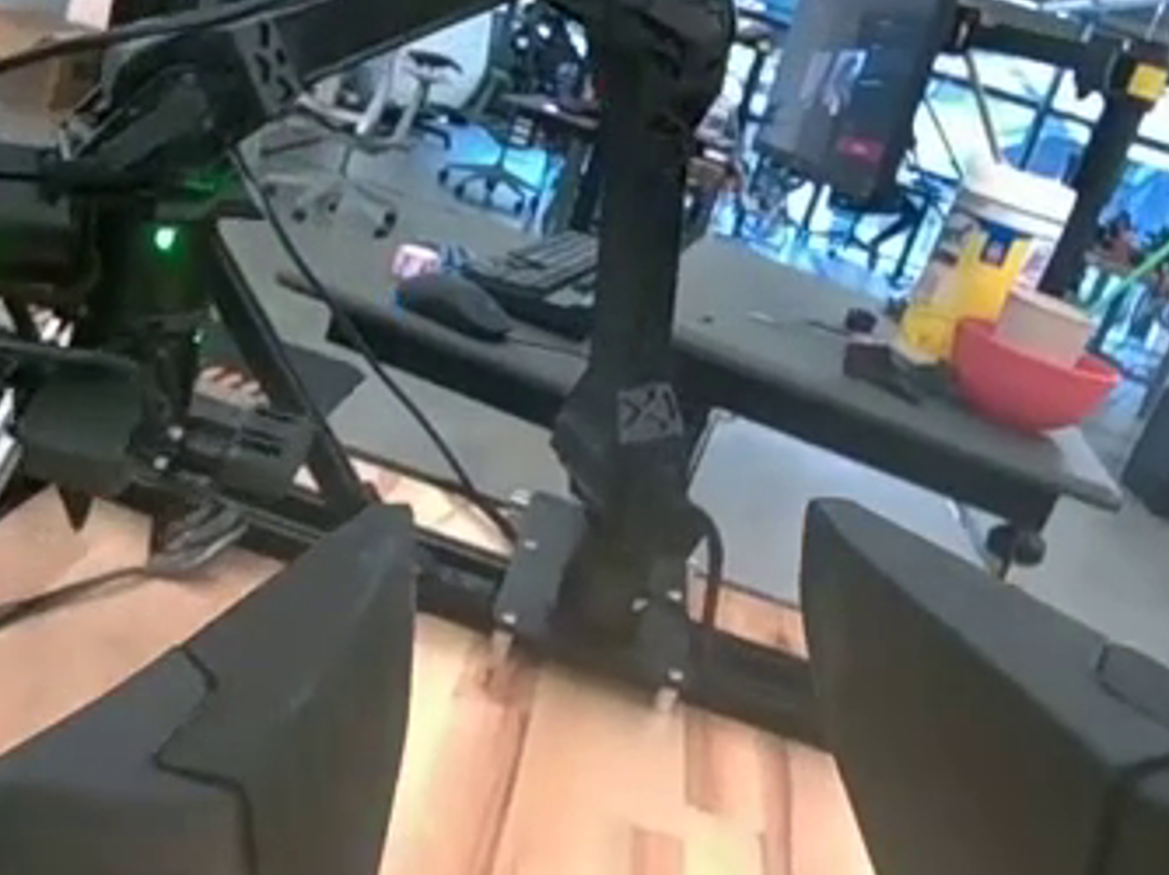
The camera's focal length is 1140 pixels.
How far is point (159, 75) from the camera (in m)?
0.488
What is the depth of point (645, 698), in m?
0.700
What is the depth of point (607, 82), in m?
0.589
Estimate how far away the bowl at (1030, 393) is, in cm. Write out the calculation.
Actual span ≈ 12.8 cm
Edge pixels: (954, 359), (1097, 407)
Span in the image = sqrt((1097 - 954)^2 + (407 - 359)^2) = 151 px
Distance from the camera = focal length * actual span / span in the image = 1140 * 12.8 / 151 = 96.6 cm
